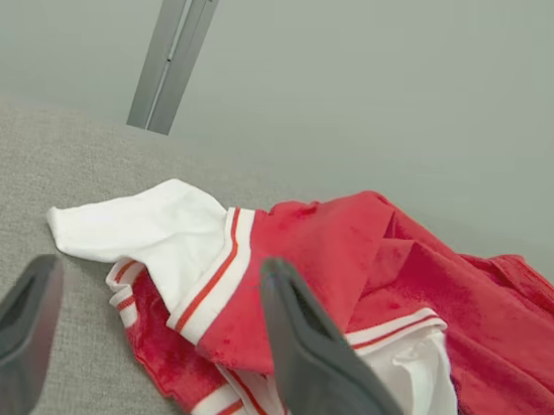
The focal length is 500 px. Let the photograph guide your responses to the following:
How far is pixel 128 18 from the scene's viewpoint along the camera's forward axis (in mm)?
712

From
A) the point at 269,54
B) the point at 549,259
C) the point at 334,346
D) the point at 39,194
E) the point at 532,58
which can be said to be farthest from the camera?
the point at 532,58

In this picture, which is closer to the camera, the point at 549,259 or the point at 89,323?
the point at 89,323

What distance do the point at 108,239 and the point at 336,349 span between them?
216 millimetres

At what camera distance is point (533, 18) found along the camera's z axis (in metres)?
0.901

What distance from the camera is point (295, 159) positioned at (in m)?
0.905

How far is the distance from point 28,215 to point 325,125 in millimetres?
670

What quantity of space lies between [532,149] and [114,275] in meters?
0.965

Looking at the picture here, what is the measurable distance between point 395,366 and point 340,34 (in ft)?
2.170

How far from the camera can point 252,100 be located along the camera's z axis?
0.829 m

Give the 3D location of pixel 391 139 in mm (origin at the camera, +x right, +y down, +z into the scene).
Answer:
(188, -115, 939)

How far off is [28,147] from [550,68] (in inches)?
35.17

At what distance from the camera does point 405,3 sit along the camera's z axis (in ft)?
2.707

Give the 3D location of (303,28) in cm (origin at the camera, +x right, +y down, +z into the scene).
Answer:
(3.5, -26.9, 79.8)

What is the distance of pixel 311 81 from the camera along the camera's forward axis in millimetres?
843

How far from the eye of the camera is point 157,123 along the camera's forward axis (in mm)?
801

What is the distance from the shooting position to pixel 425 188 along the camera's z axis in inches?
39.86

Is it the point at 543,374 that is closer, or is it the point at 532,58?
the point at 543,374

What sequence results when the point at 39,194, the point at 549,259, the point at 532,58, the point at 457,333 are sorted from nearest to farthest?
1. the point at 39,194
2. the point at 457,333
3. the point at 549,259
4. the point at 532,58

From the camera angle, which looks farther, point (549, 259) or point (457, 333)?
point (549, 259)

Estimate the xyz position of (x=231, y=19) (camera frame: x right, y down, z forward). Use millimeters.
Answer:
(-68, -278, 759)

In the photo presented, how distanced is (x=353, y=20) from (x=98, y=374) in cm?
72.7

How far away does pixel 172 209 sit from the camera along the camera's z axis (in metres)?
0.326
